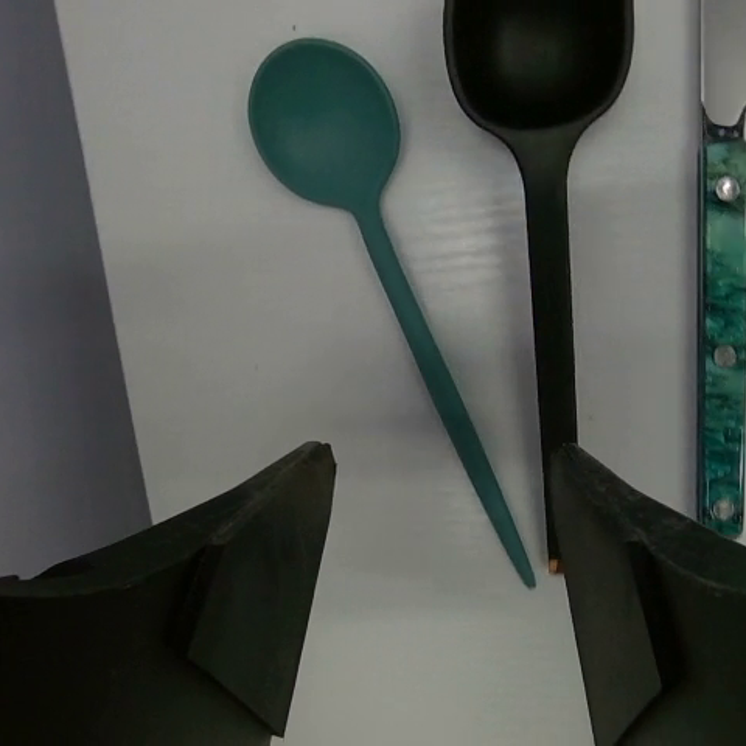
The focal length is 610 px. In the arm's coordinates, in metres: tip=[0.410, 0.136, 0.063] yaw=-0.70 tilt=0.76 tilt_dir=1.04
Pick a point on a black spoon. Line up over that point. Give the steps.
Black spoon: at (538, 69)
Where the gripper would land: (464, 413)
Gap right in the image ≈ 0.023 m
Gap up in the image ≈ 0.095 m
Image right, in the arm's axes = (cos(yaw), sin(yaw)) = (cos(-0.70), sin(-0.70)) = (0.765, -0.644)
Image up, in the arm's axes = (-sin(yaw), cos(yaw)) = (0.644, 0.765)
Move = gap right × image right + gap up × image up = 0.023 × (0.765, -0.644) + 0.095 × (0.644, 0.765) = (0.079, 0.058) m
New position = tip + move = (0.410, 0.136) + (0.079, 0.058) = (0.489, 0.194) m
Length of the move = √(0.079² + 0.058²) = 0.098 m
Lined up before moving (within 0.02 m)? 0.098 ≥ 0.02, so no
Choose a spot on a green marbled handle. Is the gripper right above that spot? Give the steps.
Green marbled handle: at (725, 156)
Where the gripper would land: (464, 413)
Gap right in the image ≈ 0.073 m
Gap up in the image ≈ 0.073 m
Image right, in the arm's axes = (cos(yaw), sin(yaw)) = (cos(-0.70), sin(-0.70)) = (0.765, -0.644)
Image up, in the arm's axes = (-sin(yaw), cos(yaw)) = (0.644, 0.765)
Move = gap right × image right + gap up × image up = 0.073 × (0.765, -0.644) + 0.073 × (0.644, 0.765) = (0.103, 0.009) m
New position = tip + move = (0.410, 0.136) + (0.103, 0.009) = (0.513, 0.145) m
Length of the move = √(0.103² + 0.009²) = 0.103 m
Lined up (within 0.02 m)? 0.103 ≥ 0.02, so no
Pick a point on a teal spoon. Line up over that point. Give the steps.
Teal spoon: at (324, 117)
Where the gripper would land: (464, 413)
Gap right in the image ≈ -0.039 m
Gap up in the image ≈ 0.088 m
Image right, in the arm's axes = (cos(yaw), sin(yaw)) = (cos(-0.70), sin(-0.70)) = (0.765, -0.644)
Image up, in the arm's axes = (-sin(yaw), cos(yaw)) = (0.644, 0.765)
Move = gap right × image right + gap up × image up = -0.039 × (0.765, -0.644) + 0.088 × (0.644, 0.765) = (0.027, 0.092) m
New position = tip + move = (0.410, 0.136) + (0.027, 0.092) = (0.437, 0.228) m
Length of the move = √(0.027² + 0.092²) = 0.096 m
Lined up before moving (within 0.02 m)? 0.096 ≥ 0.02, so no
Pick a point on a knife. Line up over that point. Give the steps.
Knife: at (734, 24)
Where the gripper would land: (464, 413)
Gap right in the image ≈ 0.074 m
Gap up in the image ≈ 0.108 m
Image right, in the arm's axes = (cos(yaw), sin(yaw)) = (cos(-0.70), sin(-0.70)) = (0.765, -0.644)
Image up, in the arm's axes = (-sin(yaw), cos(yaw)) = (0.644, 0.765)
Move = gap right × image right + gap up × image up = 0.074 × (0.765, -0.644) + 0.108 × (0.644, 0.765) = (0.126, 0.035) m
New position = tip + move = (0.410, 0.136) + (0.126, 0.035) = (0.536, 0.171) m
Length of the move = √(0.126² + 0.035²) = 0.131 m
Lined up before moving (within 0.02 m)? 0.131 ≥ 0.02, so no
